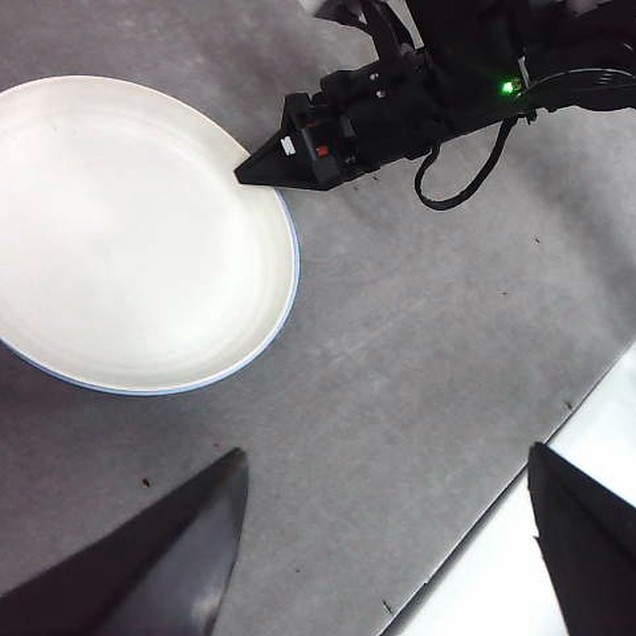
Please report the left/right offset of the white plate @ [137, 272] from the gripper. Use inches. Left by 5.8in.
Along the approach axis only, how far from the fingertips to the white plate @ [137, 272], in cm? 23.1cm.
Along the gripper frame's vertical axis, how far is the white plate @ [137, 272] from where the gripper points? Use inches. Down by 1.0in.
